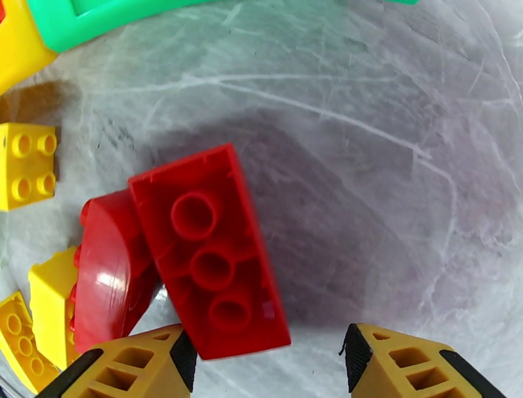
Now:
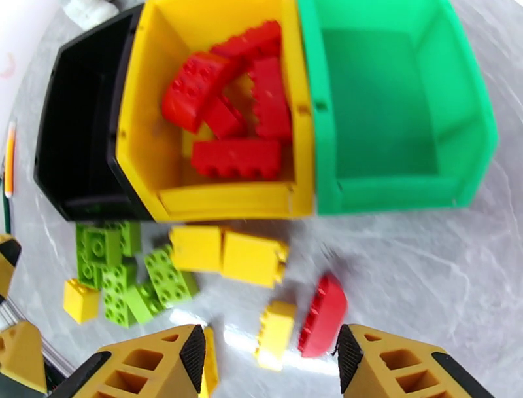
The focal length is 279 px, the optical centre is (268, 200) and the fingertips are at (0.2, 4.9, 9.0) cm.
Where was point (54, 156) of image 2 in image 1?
out of view
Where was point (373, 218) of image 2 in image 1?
[200, 50]
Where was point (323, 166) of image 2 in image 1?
out of view
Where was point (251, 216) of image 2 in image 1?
out of view
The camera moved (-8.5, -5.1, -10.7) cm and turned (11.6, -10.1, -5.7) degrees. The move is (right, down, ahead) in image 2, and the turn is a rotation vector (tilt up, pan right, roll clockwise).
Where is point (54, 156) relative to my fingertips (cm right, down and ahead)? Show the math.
Same point in image 1: out of view, so can't triangulate
Estimated depth: about 19.7 cm
Right of the camera: about -20.3 cm
Down from the camera: about -4.2 cm
From the fingertips = (right, down, depth) - fingertips = (-20.3, -4.2, 19.7) - (0.2, 4.9, 9.0) = (-20.5, -9.1, 10.7) cm
Between the fingers? no
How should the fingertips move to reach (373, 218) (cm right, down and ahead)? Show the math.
Same point in image 1: (200, 50)
Lens distortion: too large to triangulate
Estimated depth: about 20.5 cm
Right of the camera: about 8.2 cm
Down from the camera: about 1.4 cm
From the fingertips = (right, down, depth) - fingertips = (8.2, 1.4, 20.5) - (0.2, 4.9, 9.0) = (8.0, -3.5, 11.5) cm
Between the fingers? no
